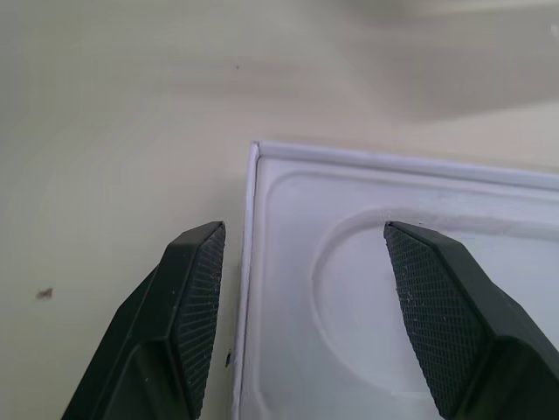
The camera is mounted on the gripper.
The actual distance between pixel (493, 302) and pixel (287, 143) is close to 8.3 centimeters.
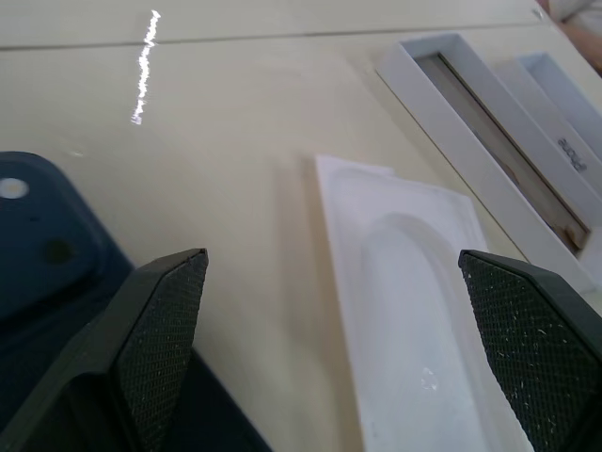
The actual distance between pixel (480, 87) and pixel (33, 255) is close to 29.0 centimeters.
